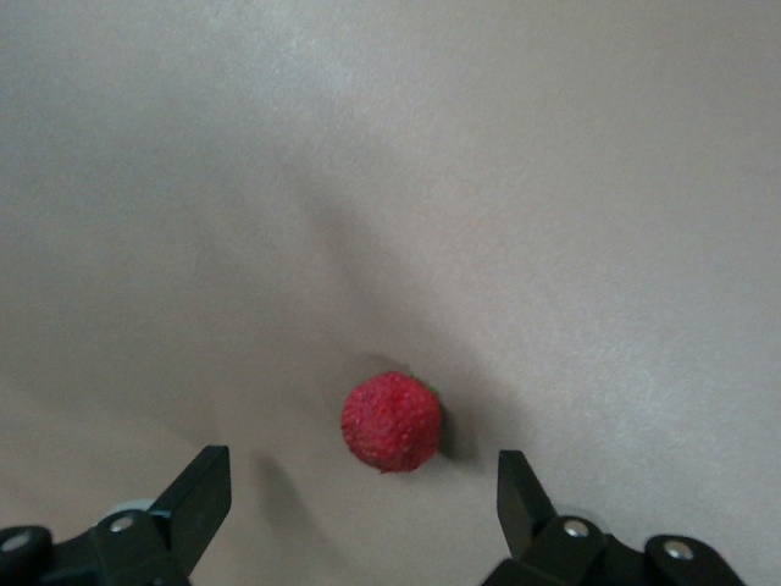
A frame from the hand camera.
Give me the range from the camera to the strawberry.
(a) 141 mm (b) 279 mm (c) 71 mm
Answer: (a) 141 mm
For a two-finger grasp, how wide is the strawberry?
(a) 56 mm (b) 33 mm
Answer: (b) 33 mm
